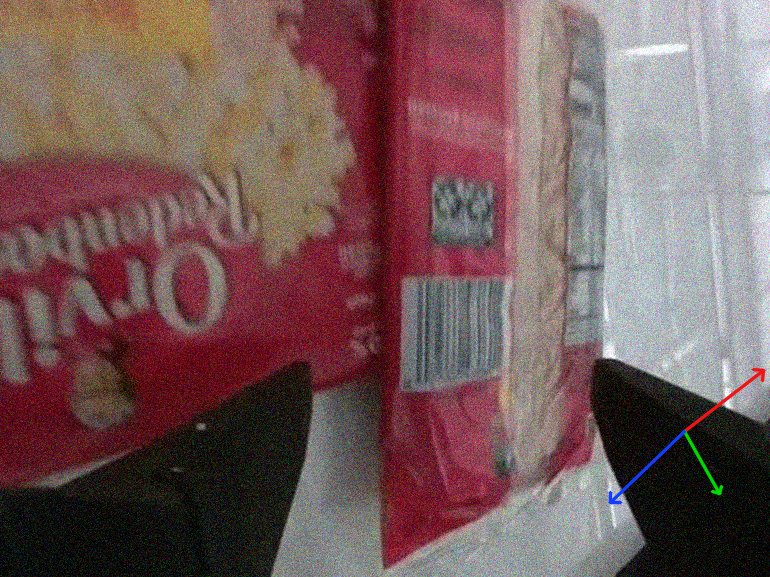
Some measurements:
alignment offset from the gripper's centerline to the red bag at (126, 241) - 6cm to the left, then 3cm up.
